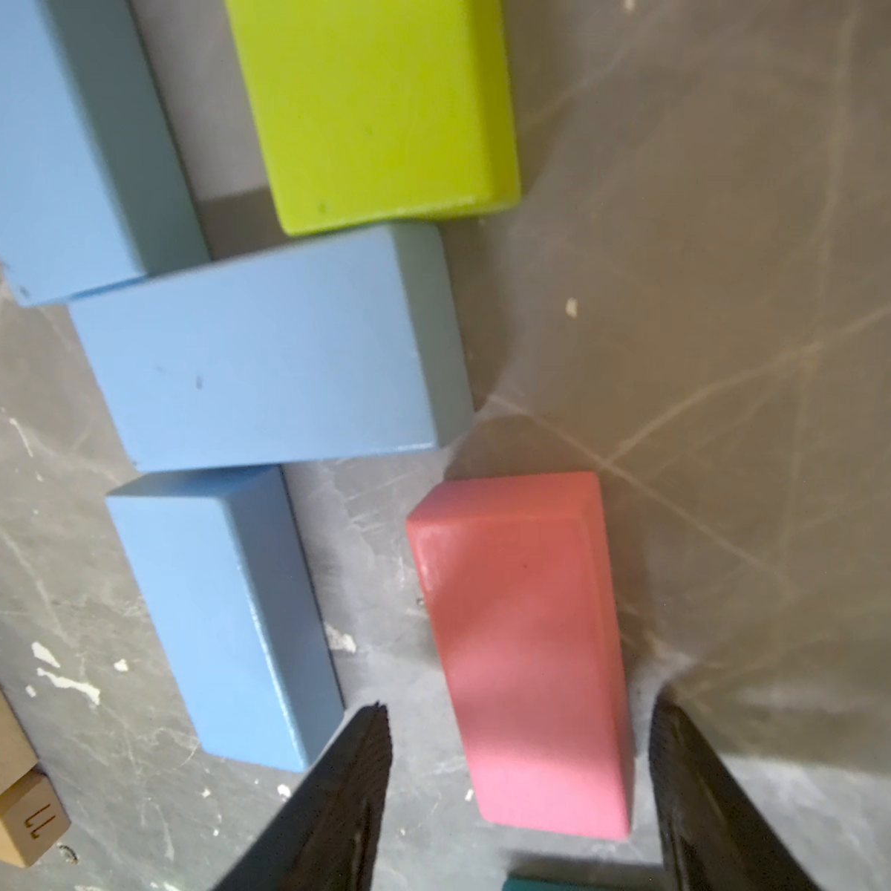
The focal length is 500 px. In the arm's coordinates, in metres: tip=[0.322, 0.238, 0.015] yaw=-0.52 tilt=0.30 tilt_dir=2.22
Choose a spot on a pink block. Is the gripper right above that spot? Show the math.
Pink block: pixel (517, 618)
Spot straight below the gripper: (511, 734)
Error right in the picture ≈ 0.003 m
Error up in the picture ≈ 0.032 m
Picture right, in the arm's axes = (cos(yaw), sin(yaw)) = (cos(-0.52), sin(-0.52)) = (0.868, -0.497)
Picture up, in the arm's axes = (-sin(yaw), cos(yaw)) = (0.497, 0.868)
Move = error right × picture right + error up × picture up = 0.003 × (0.868, -0.497) + 0.032 × (0.497, 0.868) = (0.019, 0.026) m
Target = tip + move = (0.322, 0.238) + (0.019, 0.026) = (0.341, 0.264) m
Distance to move = √(0.019² + 0.026²) = 0.032 m
Lined up (within 0.02 m)? 0.032 ≥ 0.02, so no
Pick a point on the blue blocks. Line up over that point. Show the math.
Blue blocks: pixel (259, 356)
Spot straight below the gripper: (511, 734)
Error right in the picture ≈ -0.038 m
Error up in the picture ≈ 0.066 m
Picture right, in the arm's axes = (cos(yaw), sin(yaw)) = (cos(-0.52), sin(-0.52)) = (0.868, -0.497)
Picture up, in the arm's axes = (-sin(yaw), cos(yaw)) = (0.497, 0.868)
Move = error right × picture right + error up × picture up = -0.038 × (0.868, -0.497) + 0.066 × (0.497, 0.868) = (0.000, 0.076) m
Target = tip + move = (0.322, 0.238) + (0.000, 0.076) = (0.322, 0.314) m
Distance to move = √(0.000² + 0.076²) = 0.076 m
Lined up to begin with (within 0.02 m)? 0.076 ≥ 0.02, so no
